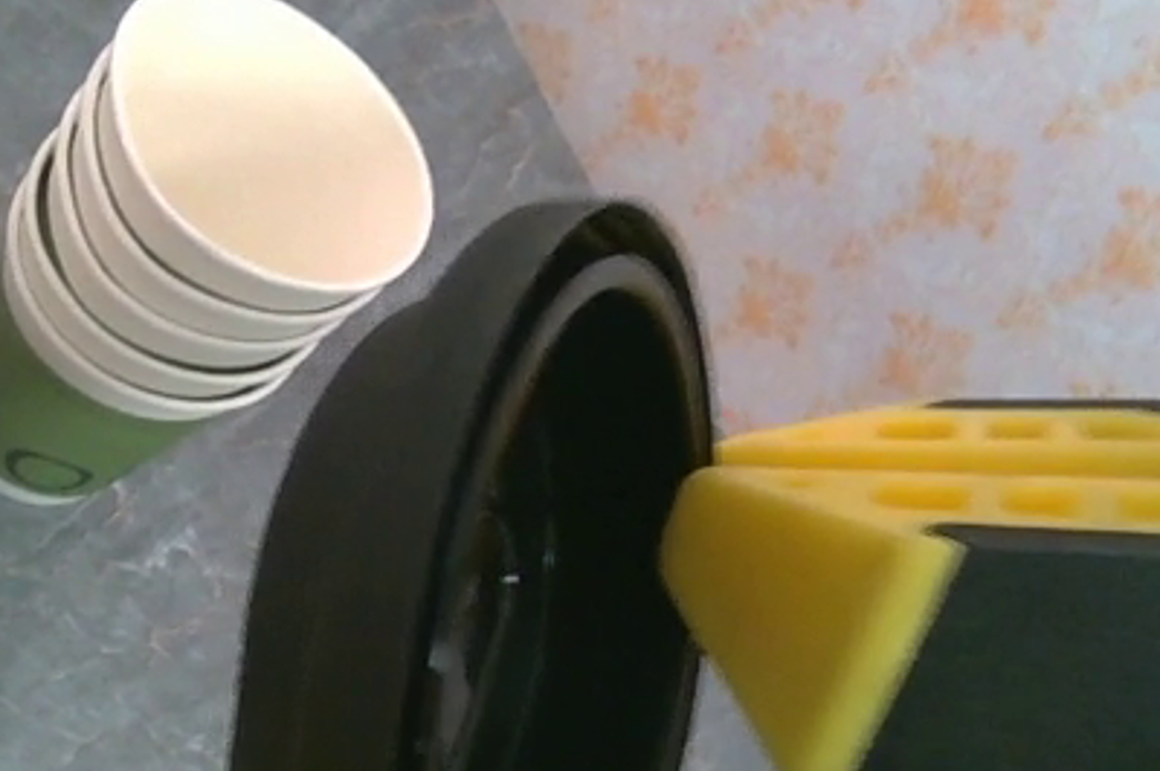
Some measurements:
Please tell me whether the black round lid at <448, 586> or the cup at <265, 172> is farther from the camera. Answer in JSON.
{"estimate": "cup"}
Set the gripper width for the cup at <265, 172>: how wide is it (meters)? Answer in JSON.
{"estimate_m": 0.08}
